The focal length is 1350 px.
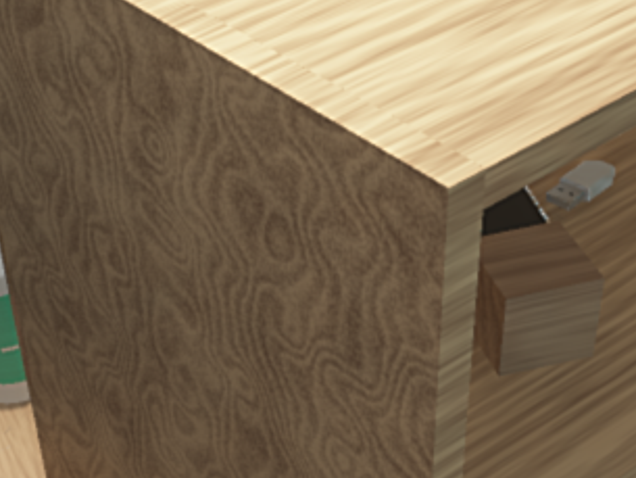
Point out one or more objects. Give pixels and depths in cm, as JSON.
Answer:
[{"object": "plug", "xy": [582, 184], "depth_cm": 60.7}, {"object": "block", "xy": [534, 299], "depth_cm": 50.3}]

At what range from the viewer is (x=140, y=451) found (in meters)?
0.57

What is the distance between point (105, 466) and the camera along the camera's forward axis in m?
0.62

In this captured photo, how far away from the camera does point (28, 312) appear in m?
0.62

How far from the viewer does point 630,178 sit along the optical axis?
625 mm
